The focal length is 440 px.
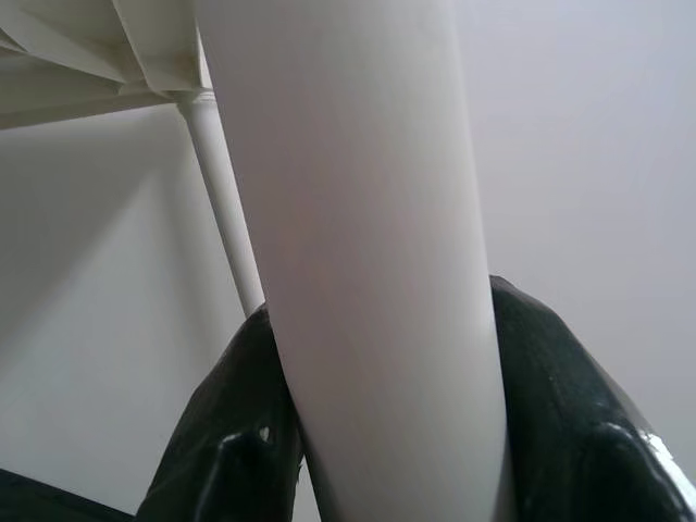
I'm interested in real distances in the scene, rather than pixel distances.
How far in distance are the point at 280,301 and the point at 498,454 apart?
3.8cm

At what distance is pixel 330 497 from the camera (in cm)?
6.9

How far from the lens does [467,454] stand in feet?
0.201

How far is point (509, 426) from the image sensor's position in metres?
0.066

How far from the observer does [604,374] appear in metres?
0.061

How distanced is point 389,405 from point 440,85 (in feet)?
0.143

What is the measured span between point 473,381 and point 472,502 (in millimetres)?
17

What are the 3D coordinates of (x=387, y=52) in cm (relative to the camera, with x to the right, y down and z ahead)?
(0.5, -2.5, 5.6)

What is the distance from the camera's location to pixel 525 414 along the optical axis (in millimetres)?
62

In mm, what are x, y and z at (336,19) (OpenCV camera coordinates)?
(-2, -29, 54)

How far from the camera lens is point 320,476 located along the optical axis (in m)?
0.069

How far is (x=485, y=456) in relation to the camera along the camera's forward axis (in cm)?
6.2

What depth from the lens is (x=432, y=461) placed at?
0.060 metres

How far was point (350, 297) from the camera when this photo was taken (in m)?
0.058

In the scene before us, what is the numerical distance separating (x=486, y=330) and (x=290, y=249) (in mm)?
30

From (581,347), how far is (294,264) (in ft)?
0.143

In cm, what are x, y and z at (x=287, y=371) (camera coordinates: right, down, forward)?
(-0.9, 1.7, 6.6)
